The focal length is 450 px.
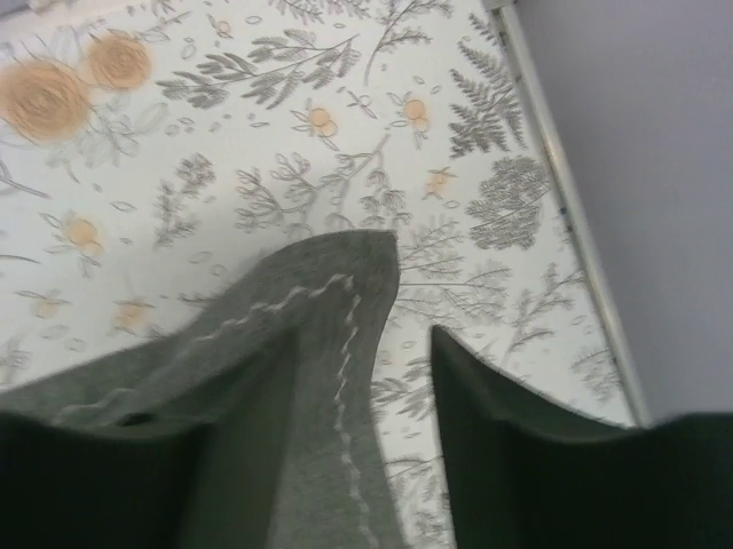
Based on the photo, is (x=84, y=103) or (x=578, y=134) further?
(x=578, y=134)

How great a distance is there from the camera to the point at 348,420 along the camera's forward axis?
0.261 metres

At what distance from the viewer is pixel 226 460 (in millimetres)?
74

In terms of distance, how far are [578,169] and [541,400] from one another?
0.274m

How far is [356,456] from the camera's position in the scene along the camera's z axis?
263 millimetres

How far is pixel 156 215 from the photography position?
23.4 cm

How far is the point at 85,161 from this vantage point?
0.737 feet

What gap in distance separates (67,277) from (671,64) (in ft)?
1.111

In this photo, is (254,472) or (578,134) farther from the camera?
(578,134)

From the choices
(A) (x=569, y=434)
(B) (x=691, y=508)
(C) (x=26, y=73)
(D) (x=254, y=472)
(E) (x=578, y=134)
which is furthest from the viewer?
(E) (x=578, y=134)

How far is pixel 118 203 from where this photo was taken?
0.752ft

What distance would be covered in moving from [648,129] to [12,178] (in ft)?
1.148

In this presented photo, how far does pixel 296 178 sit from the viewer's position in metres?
0.253

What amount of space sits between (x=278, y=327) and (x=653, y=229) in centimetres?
24.9

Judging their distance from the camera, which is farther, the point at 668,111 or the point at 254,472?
the point at 668,111

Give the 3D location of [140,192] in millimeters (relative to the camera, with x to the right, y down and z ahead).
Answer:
(-117, -45, 232)

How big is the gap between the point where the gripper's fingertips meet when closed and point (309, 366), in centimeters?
10.9

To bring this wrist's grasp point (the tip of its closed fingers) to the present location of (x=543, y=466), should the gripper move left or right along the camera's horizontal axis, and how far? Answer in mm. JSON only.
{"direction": "right", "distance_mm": 22}

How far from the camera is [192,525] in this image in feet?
0.215

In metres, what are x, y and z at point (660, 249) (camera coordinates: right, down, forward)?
(0.195, -0.020, 0.296)

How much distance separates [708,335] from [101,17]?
400mm

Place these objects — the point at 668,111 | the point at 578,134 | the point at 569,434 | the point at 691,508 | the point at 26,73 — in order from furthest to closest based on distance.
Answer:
1. the point at 578,134
2. the point at 668,111
3. the point at 26,73
4. the point at 569,434
5. the point at 691,508

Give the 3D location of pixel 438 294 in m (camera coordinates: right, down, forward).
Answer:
(0.044, 0.009, 0.277)

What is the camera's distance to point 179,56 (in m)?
0.235

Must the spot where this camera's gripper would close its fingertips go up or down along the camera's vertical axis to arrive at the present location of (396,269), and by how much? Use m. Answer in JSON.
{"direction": "up", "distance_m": 0.025}

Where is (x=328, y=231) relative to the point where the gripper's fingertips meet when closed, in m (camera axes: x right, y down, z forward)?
(-0.021, -0.047, 0.109)

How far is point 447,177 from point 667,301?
0.584 ft
